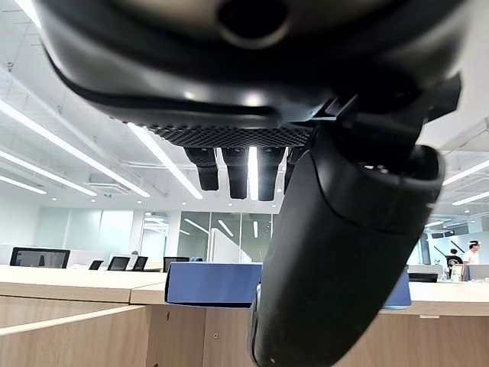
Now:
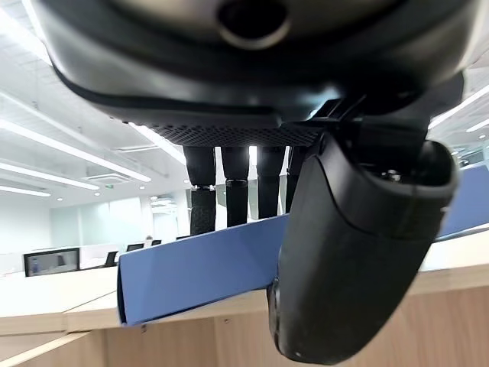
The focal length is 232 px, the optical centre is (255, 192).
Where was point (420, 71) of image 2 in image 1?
on the gripper
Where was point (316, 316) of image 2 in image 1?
on the gripper
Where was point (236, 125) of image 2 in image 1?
on the gripper
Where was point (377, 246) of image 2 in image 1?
on the gripper
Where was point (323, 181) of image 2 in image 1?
on the gripper
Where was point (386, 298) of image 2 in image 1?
on the gripper
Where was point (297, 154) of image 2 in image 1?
on the gripper
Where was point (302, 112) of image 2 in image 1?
on the gripper
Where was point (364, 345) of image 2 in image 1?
on the gripper
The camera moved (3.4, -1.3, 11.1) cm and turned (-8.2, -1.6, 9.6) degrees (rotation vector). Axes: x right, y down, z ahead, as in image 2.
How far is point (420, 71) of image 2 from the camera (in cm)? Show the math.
Match in image 1: it moves with the camera, so can't triangulate
Depth by eye ≈ 4.9 cm
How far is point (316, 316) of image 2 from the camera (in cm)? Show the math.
Match in image 1: it moves with the camera, so can't triangulate
Depth by eye ≈ 7.3 cm
